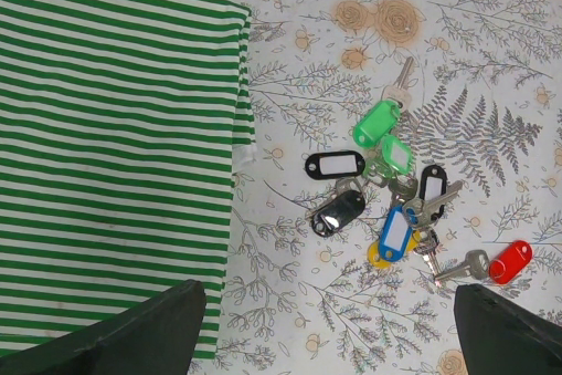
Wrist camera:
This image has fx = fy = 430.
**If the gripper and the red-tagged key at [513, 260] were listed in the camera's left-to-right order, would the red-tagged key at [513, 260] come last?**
Yes.

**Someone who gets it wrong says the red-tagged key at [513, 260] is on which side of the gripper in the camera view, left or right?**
Left.

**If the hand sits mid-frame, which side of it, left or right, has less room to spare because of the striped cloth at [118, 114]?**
Left.

